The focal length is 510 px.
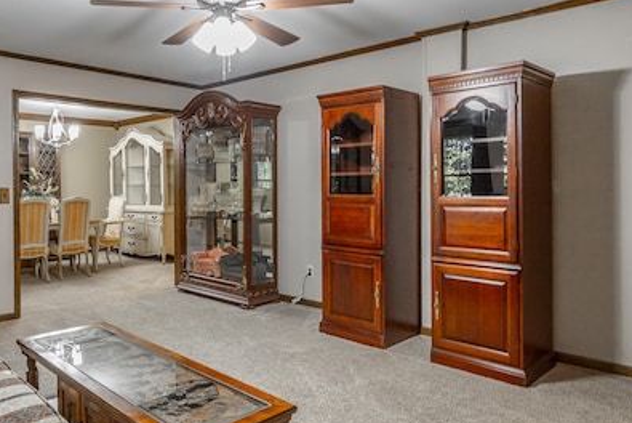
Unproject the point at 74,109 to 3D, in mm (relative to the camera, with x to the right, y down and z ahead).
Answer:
(-3820, -1606, 7536)

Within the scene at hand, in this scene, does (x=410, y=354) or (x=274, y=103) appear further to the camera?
(x=274, y=103)

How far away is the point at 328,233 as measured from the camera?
4.27 metres

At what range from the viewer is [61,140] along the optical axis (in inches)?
298

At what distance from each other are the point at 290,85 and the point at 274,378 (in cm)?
309

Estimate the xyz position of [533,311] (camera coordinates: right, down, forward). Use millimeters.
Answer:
(1352, 631, 3493)

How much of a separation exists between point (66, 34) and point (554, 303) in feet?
13.5

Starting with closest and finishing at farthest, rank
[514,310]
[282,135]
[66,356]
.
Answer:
[66,356] < [514,310] < [282,135]

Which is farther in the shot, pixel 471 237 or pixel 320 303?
pixel 320 303

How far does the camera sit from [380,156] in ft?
12.8

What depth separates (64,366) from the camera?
2090 mm

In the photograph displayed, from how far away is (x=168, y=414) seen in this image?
5.62 feet

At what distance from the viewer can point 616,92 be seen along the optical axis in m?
3.51

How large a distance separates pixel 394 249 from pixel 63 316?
9.75 feet

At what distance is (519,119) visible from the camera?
332cm

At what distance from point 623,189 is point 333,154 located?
193cm

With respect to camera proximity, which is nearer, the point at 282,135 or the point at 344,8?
the point at 344,8

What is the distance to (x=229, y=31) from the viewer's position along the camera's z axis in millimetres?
2650

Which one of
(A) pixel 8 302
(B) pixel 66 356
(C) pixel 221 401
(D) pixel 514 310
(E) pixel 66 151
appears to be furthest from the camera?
(E) pixel 66 151

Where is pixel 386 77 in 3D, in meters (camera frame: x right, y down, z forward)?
(0.59, -1.17, 4.55)

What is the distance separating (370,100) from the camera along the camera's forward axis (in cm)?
391

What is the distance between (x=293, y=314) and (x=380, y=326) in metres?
1.07

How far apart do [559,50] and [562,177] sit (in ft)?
2.81
